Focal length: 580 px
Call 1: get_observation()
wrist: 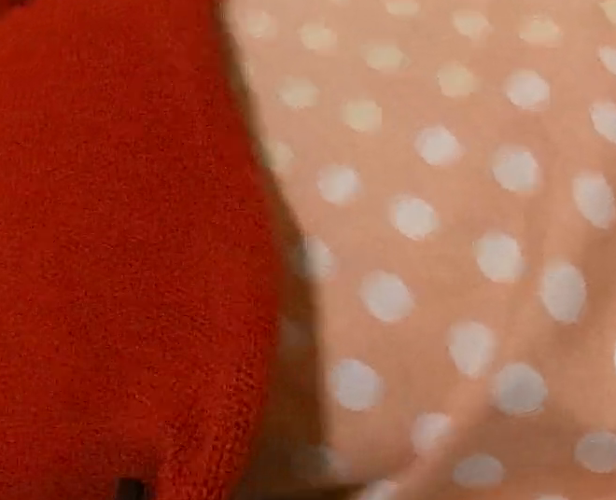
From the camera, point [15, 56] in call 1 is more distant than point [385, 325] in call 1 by 4.4 inches.
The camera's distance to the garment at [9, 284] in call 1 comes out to 5.8 inches.
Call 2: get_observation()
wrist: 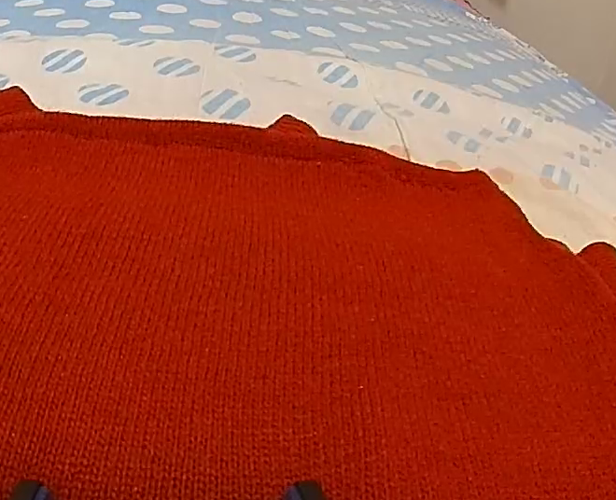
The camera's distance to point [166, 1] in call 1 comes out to 7.4 inches.
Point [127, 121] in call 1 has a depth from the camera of 6.3 inches.
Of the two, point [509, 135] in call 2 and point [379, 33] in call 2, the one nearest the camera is point [509, 135] in call 2.
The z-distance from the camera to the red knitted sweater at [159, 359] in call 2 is 5.3 inches.
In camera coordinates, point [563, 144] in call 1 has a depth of 4.6 inches.
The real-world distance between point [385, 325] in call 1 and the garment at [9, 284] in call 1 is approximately 4.1 inches.
